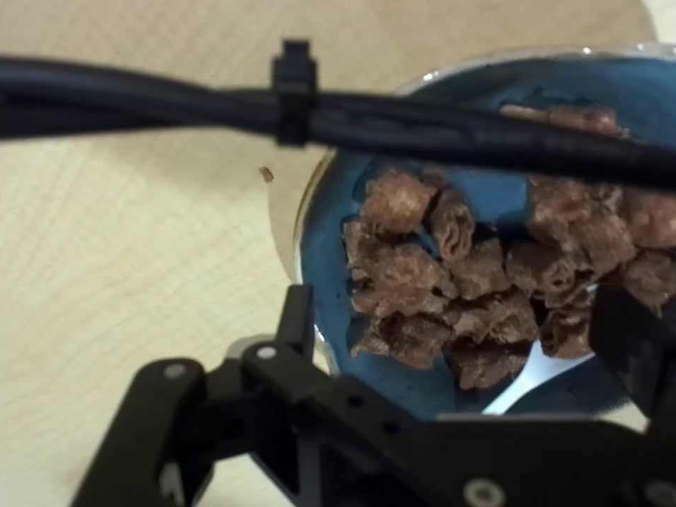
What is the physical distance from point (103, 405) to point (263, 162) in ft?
0.68

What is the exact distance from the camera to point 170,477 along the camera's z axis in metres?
0.08

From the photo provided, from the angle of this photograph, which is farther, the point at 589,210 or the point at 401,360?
the point at 401,360

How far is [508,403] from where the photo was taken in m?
0.26

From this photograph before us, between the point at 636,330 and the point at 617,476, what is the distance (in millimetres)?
63

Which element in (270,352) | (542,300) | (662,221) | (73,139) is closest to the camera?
(270,352)

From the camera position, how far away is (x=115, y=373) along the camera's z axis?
328mm

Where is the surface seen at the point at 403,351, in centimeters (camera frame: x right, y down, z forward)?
(3.2, 4.8, 24.9)

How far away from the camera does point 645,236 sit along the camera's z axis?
214 millimetres

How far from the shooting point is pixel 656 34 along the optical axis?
0.661 feet

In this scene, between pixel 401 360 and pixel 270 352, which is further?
pixel 401 360

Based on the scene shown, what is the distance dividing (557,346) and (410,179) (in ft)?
0.34

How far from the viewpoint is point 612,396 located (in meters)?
0.24

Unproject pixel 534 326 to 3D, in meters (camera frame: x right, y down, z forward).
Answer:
(0.092, 0.034, 0.239)

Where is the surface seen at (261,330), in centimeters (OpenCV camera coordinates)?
(-4.3, 4.4, 29.7)

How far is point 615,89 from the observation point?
189 mm

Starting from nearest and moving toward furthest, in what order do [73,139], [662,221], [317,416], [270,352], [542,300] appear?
[317,416] → [270,352] → [662,221] → [542,300] → [73,139]

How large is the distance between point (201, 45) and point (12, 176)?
0.13 meters

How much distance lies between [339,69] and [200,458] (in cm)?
17.3

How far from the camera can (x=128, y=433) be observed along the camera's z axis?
0.300ft

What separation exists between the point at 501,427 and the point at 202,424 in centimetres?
6.0

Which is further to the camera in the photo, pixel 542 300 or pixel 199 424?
pixel 542 300

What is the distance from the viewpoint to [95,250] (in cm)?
28.8
